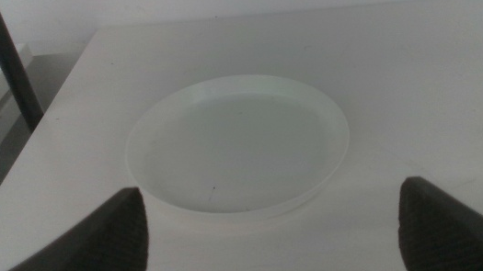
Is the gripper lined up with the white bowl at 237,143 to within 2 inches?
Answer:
no
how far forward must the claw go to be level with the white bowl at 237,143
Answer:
230 millimetres
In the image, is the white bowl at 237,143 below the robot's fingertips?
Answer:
no
